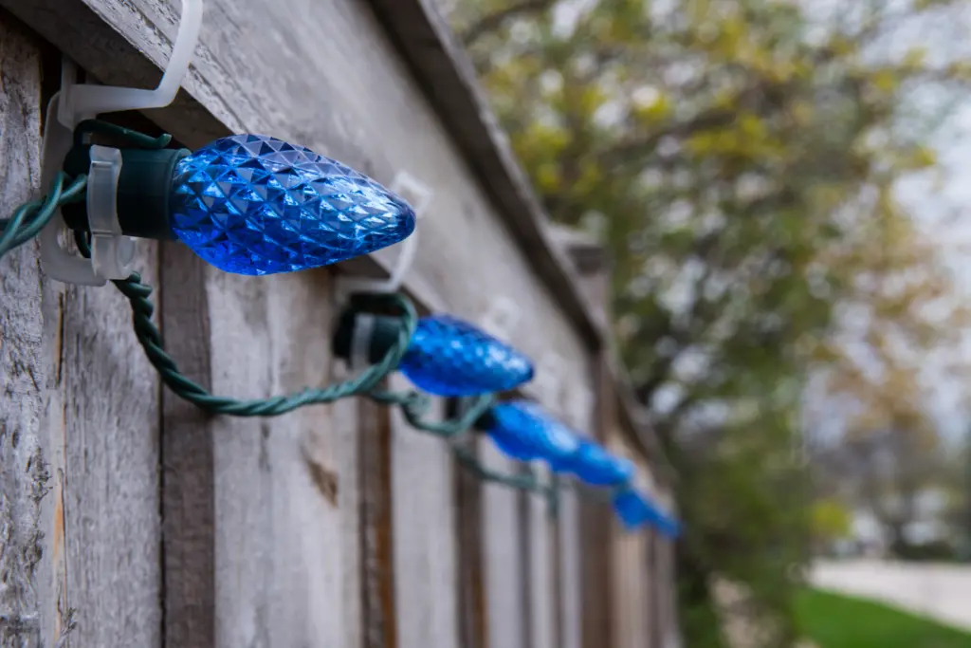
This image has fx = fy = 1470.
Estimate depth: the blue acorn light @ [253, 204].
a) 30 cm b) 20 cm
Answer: a
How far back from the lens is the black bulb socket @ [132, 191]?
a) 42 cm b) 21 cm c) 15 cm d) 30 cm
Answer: d
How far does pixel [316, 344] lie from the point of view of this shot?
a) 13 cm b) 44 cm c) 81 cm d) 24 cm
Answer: b
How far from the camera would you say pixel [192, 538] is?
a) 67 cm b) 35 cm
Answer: b
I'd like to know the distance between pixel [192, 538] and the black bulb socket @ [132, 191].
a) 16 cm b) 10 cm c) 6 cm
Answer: b
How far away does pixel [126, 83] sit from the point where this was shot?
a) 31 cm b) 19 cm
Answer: a
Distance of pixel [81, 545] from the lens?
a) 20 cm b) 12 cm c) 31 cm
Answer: c
